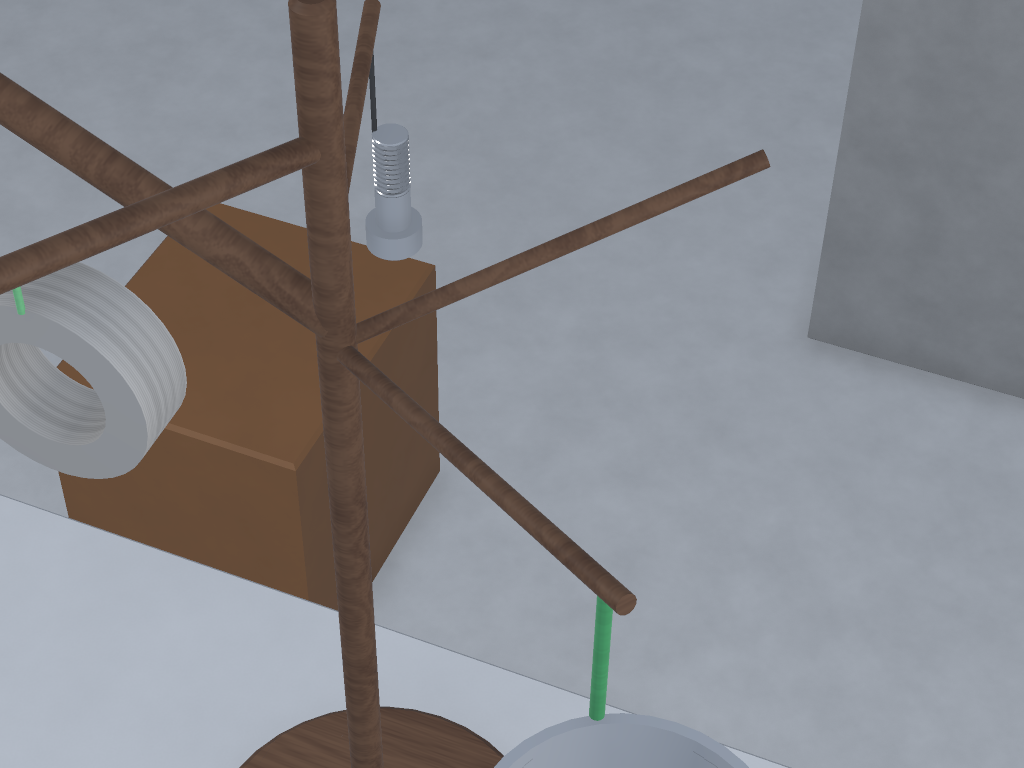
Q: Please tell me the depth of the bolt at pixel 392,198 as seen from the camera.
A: Seen from the camera, the bolt at pixel 392,198 lies at a depth of 0.61 meters.
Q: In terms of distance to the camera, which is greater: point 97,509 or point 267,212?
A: From the camera's viewpoint, the farther of point 97,509 and point 267,212 is point 267,212.
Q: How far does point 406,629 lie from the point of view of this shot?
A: The distance from the camera to point 406,629 is 1.91 meters.
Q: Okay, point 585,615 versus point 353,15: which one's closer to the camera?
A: Out of point 585,615 and point 353,15, closest to the camera is point 585,615.
